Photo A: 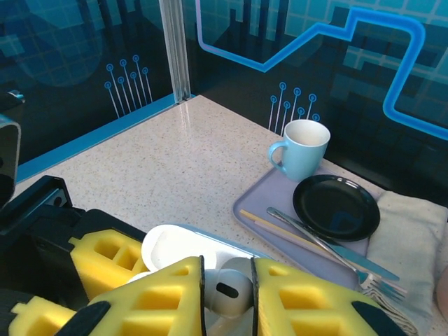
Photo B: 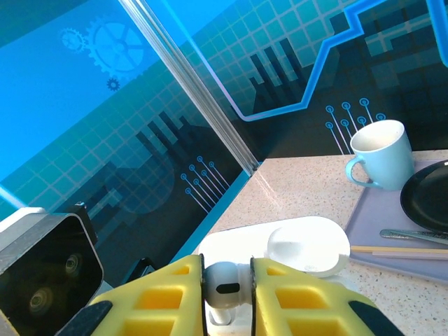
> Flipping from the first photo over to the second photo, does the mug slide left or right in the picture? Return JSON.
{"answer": "right"}
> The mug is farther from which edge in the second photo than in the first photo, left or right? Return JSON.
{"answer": "left"}
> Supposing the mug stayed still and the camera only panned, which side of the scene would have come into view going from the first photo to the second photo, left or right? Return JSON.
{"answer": "left"}
